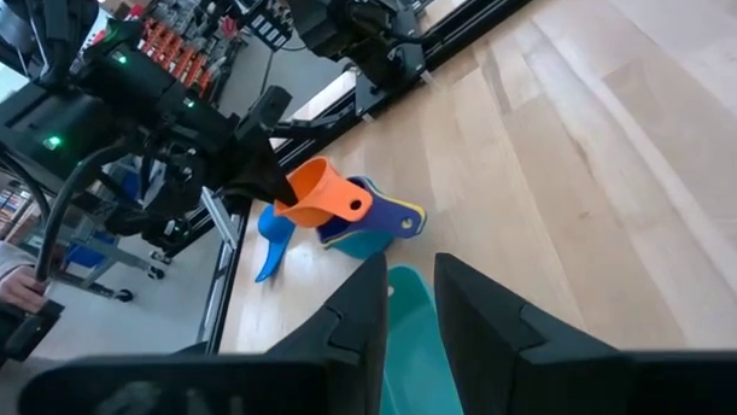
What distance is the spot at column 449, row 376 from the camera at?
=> Approximately 30.1 cm.
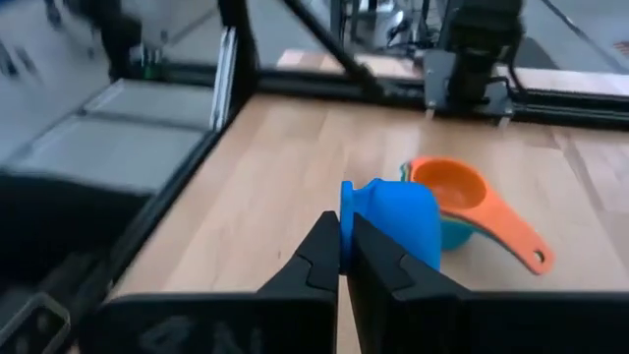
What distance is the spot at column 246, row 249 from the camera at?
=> Approximately 32.8 cm.
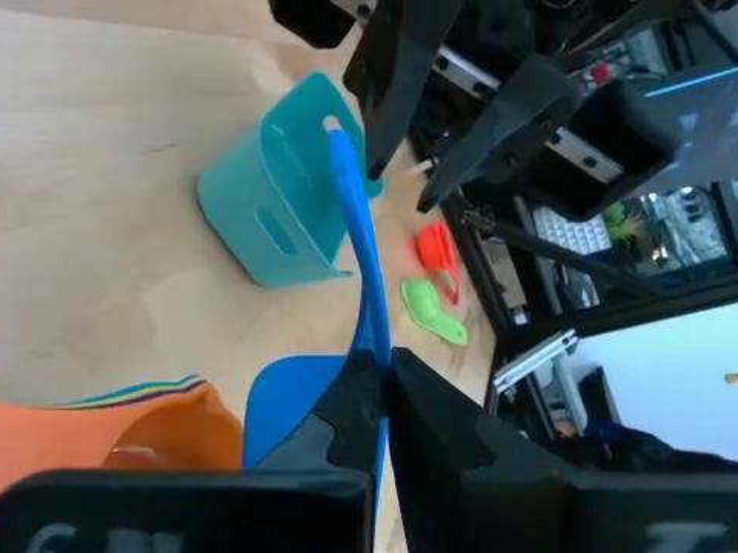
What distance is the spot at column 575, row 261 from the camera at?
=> Approximately 74.8 cm.
